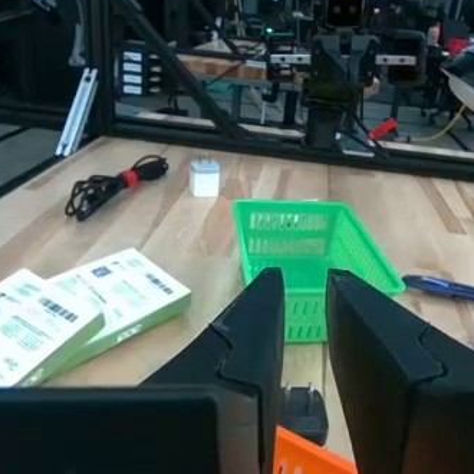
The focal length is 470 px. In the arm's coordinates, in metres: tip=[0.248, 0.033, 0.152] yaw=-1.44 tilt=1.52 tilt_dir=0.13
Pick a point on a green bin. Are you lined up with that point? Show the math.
Green bin: pixel (305, 237)
Where the gripper would land if lowered straight down: below the picture
Offset right in the picture ≈ 0.033 m
Offset up in the picture ≈ 0.318 m
Picture right, in the arm's axes = (cos(yaw), sin(yaw)) = (cos(-1.44), sin(-1.44)) = (0.130, -0.991)
Picture up, in the arm's axes = (-sin(yaw), cos(yaw)) = (0.991, 0.130)
Move = offset right * picture right + offset up * picture up = 0.033 * (0.130, -0.991) + 0.318 * (0.991, 0.130) = (0.319, 0.009) m
Goal = tip + move = (0.248, 0.033) + (0.319, 0.009) = (0.567, 0.042) m
Distance to move = sqrt(0.319^2 + 0.009^2) = 0.319 m
Lined up (within 0.02 m)? 0.319 >= 0.02, so no
